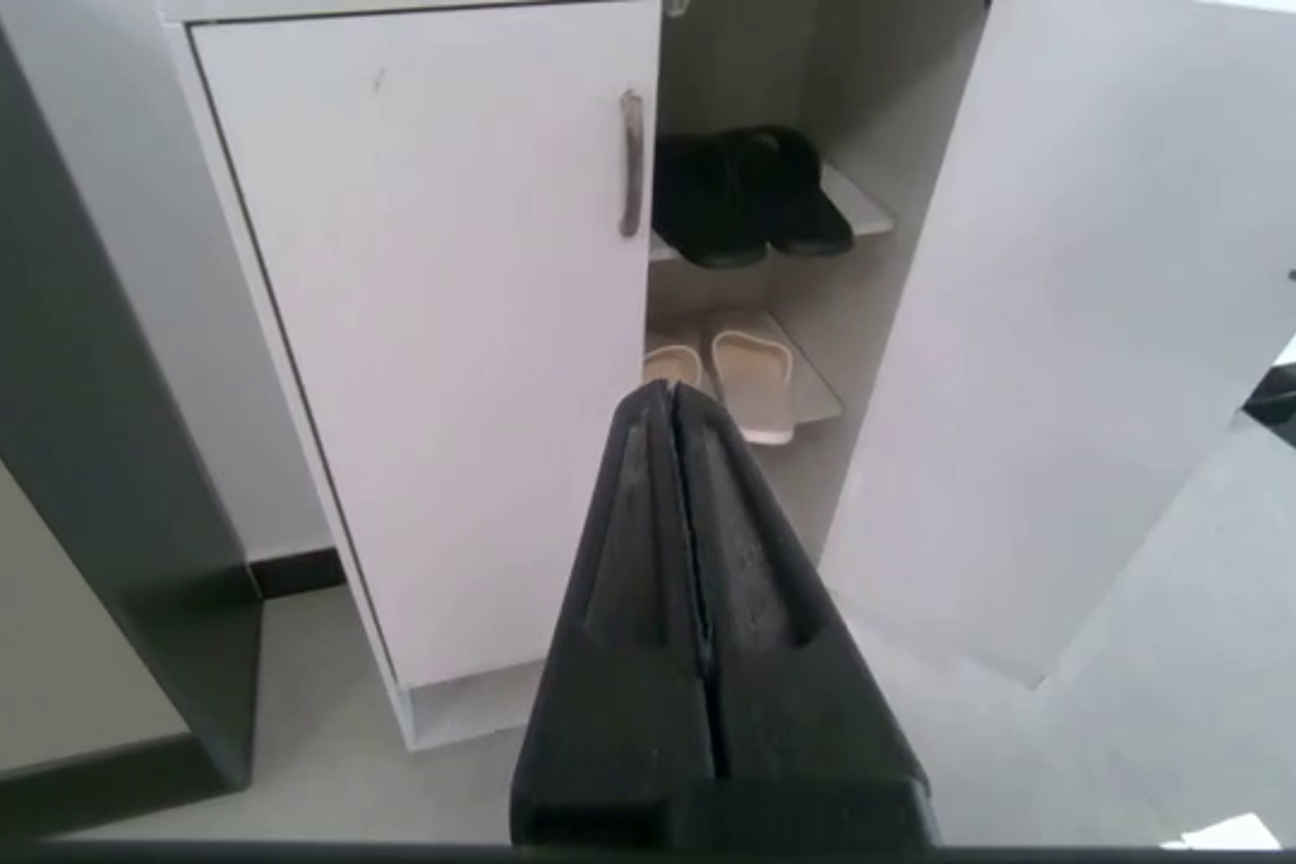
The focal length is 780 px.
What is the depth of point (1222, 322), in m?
0.536
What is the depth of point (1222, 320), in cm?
53.6
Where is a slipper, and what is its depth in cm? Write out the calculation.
Pixel: (750, 358)
Endpoints: (716, 379), (788, 379)
Apparent size = 788 - 716 = 72 px
Real size ≈ 7.4 cm
Distance from the camera = focal length · real size / apparent size = 780 · 7.4 / 72 = 80.2 cm
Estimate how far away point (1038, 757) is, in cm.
88.6
